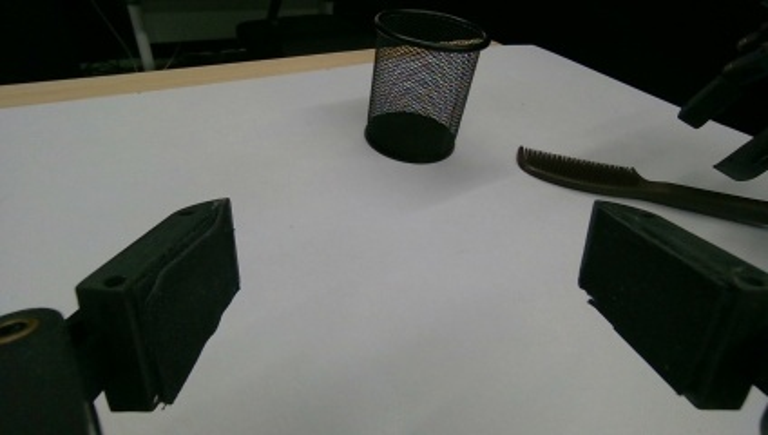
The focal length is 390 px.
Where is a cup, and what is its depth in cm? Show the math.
Pixel: (419, 69)
Endpoints: (371, 82), (468, 91)
Span in pixels = sqrt((468 - 371)**2 + (91 - 82)**2) = 97 px
Physical span ~ 7.7 cm
Distance from the camera = focal length * physical span / span in pixels = 390 * 7.7 / 97 = 31.0 cm
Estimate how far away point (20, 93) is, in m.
0.368
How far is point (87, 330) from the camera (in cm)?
6.1
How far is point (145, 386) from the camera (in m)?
0.064
